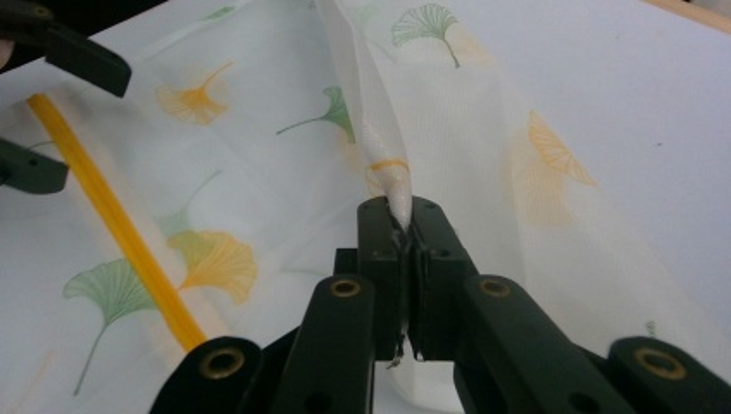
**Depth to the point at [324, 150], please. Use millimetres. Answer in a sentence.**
The distance from the camera to the point at [324, 150] is 219 millimetres.

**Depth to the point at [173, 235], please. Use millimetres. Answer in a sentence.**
The distance from the camera to the point at [173, 235] is 194 millimetres.

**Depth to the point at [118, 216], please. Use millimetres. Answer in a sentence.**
The distance from the camera to the point at [118, 216] is 201 millimetres.

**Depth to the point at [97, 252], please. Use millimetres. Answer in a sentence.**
The distance from the camera to the point at [97, 252] is 190 millimetres.

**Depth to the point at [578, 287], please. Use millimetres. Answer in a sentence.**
The distance from the camera to the point at [578, 287] is 174 millimetres.

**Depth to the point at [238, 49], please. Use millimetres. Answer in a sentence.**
The distance from the camera to the point at [238, 49] is 270 millimetres.

